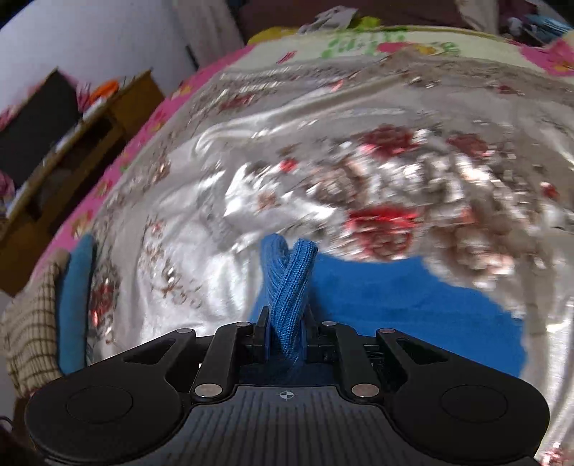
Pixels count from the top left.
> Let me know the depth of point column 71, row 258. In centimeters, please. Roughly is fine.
Point column 71, row 258 sits about 42 cm away.
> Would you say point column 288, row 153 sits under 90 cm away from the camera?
yes
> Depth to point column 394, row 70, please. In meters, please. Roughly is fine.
0.49 m from the camera.
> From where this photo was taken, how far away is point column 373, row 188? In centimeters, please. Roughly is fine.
That's 33 cm.
